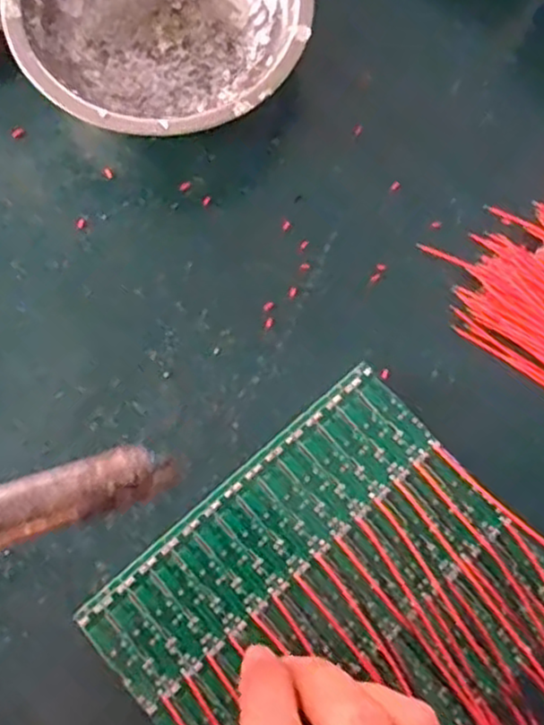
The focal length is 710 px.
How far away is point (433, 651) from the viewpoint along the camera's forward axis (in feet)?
0.88

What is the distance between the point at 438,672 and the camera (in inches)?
10.55

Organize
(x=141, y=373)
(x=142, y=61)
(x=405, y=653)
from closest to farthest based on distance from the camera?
(x=405, y=653) < (x=141, y=373) < (x=142, y=61)

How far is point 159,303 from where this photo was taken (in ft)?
1.02

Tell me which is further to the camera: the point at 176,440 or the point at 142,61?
the point at 142,61

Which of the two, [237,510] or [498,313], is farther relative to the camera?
[498,313]

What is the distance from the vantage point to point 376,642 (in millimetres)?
270

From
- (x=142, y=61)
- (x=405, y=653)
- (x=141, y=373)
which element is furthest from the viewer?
(x=142, y=61)

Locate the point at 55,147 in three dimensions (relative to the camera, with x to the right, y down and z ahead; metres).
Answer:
(-0.100, -0.100, 0.325)

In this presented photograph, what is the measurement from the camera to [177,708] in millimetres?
262

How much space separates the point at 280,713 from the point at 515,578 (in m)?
0.11

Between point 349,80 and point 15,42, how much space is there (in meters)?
0.15

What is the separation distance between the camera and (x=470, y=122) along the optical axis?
337 mm

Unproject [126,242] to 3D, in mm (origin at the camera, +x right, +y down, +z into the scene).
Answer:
(-65, -54, 317)

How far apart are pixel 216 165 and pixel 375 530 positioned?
0.18 meters

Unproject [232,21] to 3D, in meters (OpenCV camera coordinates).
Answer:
(-0.019, -0.165, 0.338)

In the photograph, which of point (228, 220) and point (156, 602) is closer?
point (156, 602)

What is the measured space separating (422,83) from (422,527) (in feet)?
0.69

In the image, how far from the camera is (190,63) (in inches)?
13.16

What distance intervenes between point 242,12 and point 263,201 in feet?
0.31

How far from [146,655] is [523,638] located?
143mm

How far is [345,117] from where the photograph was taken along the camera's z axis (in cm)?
33.4

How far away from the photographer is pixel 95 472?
214mm
